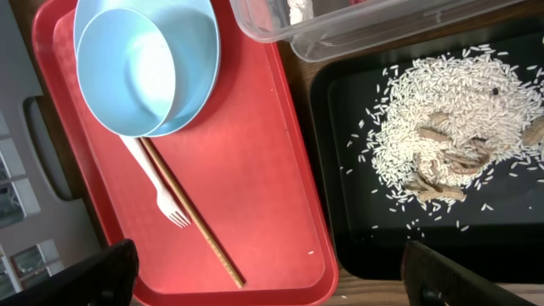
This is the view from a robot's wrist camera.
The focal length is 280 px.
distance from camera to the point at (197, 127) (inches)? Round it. approx. 12 inches
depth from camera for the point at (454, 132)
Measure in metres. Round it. approx. 0.22 metres
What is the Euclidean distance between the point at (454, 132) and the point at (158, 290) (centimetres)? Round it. approx. 40 centimetres
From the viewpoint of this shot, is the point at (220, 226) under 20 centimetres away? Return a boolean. false
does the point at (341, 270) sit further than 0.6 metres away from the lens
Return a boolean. false
